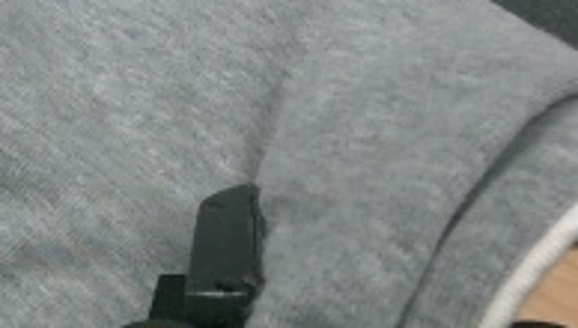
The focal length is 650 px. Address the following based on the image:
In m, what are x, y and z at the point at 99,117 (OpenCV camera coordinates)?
(-0.037, -0.009, 0.126)

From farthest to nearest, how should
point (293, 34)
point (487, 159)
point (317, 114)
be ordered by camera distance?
point (293, 34) > point (317, 114) > point (487, 159)

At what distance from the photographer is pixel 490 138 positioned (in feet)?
0.25

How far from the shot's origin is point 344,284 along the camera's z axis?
72 mm

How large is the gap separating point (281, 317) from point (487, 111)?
34 millimetres

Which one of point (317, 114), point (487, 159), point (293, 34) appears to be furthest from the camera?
point (293, 34)

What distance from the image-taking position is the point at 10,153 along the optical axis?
0.12 metres

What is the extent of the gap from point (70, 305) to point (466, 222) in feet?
0.23

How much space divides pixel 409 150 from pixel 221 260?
1.09 inches

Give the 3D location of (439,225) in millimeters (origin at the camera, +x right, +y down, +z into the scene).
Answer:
(17, 7, 72)

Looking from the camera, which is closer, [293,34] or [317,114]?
[317,114]

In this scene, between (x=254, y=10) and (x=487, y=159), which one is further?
(x=254, y=10)

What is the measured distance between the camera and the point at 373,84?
0.10 metres

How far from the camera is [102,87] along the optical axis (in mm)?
129

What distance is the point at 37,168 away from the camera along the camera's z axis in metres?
0.12

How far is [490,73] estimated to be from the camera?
3.38 inches

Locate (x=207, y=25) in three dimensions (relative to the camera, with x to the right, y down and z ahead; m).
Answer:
(-0.016, -0.027, 0.129)

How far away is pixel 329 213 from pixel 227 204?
0.81 inches

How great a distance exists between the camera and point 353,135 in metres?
0.09

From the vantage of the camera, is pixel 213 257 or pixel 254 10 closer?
pixel 213 257

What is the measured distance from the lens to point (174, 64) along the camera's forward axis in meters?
0.13

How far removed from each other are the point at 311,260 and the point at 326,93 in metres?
0.03
